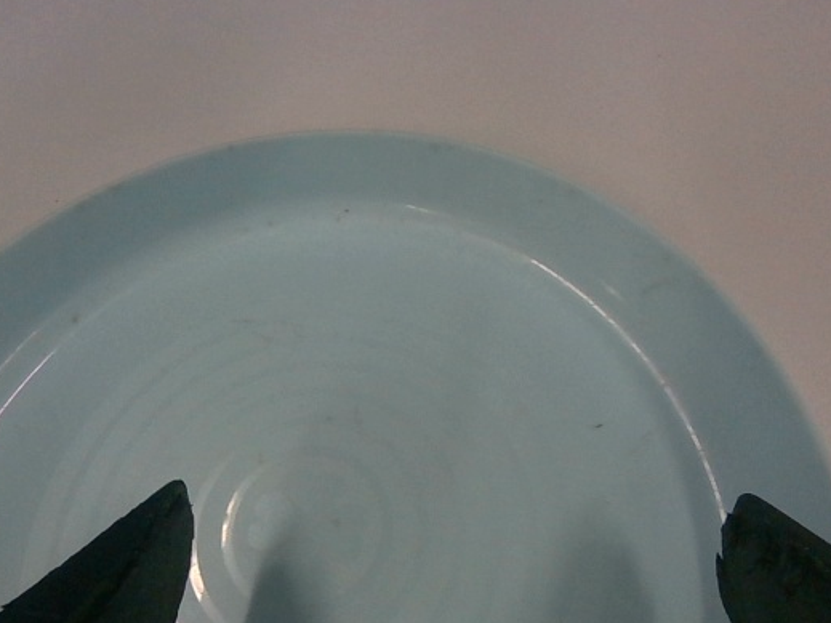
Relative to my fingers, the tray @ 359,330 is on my left.
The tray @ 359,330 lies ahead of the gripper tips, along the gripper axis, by 5.4 cm.
